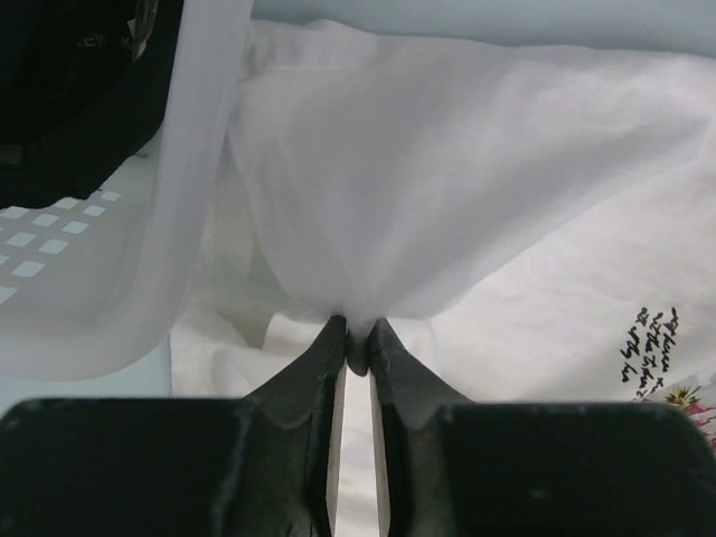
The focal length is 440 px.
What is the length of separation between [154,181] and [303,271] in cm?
10.3

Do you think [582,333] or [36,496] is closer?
[36,496]

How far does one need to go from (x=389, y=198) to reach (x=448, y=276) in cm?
4.7

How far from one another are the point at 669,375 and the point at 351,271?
18.6 cm

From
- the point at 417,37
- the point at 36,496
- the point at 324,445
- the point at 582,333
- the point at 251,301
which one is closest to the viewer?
the point at 36,496

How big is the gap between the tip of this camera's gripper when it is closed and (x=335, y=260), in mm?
53

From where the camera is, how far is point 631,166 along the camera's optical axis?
0.658 feet

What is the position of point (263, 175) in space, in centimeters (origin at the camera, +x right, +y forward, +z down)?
(-4.4, 19.5, -4.3)

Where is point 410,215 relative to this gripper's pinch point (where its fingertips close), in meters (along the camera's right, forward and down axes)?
(0.024, 0.048, -0.043)

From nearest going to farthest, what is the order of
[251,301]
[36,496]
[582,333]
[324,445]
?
[36,496], [324,445], [251,301], [582,333]

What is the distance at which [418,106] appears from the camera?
191 millimetres

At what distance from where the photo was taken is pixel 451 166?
19.5 cm

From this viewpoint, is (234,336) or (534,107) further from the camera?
(234,336)

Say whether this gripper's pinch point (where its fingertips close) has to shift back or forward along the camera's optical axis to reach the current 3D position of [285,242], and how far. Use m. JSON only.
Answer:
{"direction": "forward", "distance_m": 0.052}

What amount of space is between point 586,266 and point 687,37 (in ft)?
0.37

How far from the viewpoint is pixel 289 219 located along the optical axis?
0.20m

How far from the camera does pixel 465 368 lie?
0.814ft

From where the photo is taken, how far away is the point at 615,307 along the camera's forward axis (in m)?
0.24

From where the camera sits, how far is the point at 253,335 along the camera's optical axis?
21.8cm

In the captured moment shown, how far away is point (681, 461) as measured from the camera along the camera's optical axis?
3.2 cm

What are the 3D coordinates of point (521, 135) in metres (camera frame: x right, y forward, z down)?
(0.072, 0.196, -0.061)

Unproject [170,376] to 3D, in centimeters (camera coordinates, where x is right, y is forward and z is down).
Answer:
(-10.2, 23.3, 5.6)

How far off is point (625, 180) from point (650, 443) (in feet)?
0.68

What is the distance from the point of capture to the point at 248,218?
20.7 cm

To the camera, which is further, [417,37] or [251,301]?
[251,301]

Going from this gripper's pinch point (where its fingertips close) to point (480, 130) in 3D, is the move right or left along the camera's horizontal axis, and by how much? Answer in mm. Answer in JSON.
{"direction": "right", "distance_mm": 54}

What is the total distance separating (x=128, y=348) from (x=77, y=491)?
0.09 m
